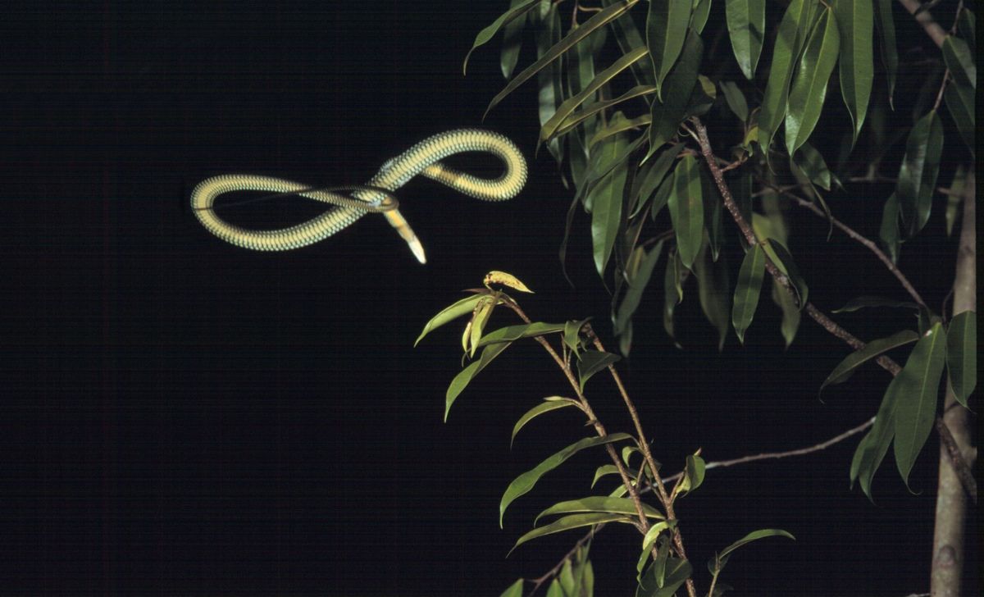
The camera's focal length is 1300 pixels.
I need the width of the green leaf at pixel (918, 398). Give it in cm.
About 2.9 cm.

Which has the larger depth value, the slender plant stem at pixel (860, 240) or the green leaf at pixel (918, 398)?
The slender plant stem.

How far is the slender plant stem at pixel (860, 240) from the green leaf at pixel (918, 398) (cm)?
About 20.6 cm.

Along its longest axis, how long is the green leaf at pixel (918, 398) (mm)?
About 121 mm.

